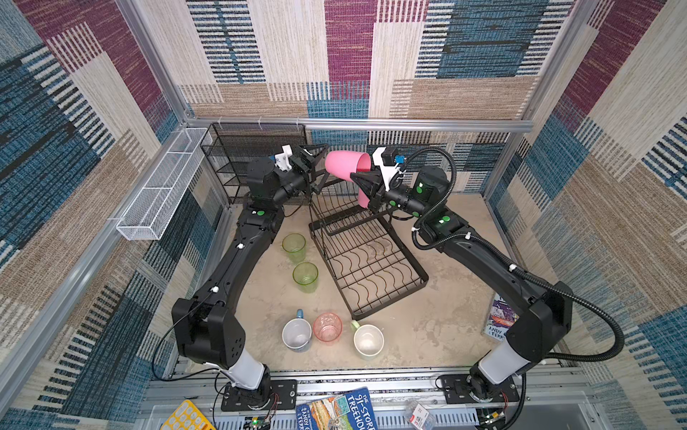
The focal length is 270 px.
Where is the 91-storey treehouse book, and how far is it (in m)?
(350, 410), 0.703 m
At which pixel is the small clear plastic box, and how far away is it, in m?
(418, 415), 0.698 m
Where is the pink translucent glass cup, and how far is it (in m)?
(327, 326), 0.862 m
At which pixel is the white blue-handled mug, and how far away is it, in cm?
(296, 332), 82.9 cm
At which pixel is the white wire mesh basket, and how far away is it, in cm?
(155, 201), 75.1 cm
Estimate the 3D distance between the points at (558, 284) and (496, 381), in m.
0.307
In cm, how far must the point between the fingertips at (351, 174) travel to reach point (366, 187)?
4.8
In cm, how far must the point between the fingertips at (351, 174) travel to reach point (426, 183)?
20.4
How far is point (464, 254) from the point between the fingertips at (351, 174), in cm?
31.6
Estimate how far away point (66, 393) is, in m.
0.543
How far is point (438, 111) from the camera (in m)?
0.970
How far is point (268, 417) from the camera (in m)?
0.719
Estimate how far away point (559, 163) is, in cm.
84.2
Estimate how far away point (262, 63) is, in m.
0.824
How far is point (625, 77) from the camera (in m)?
0.635
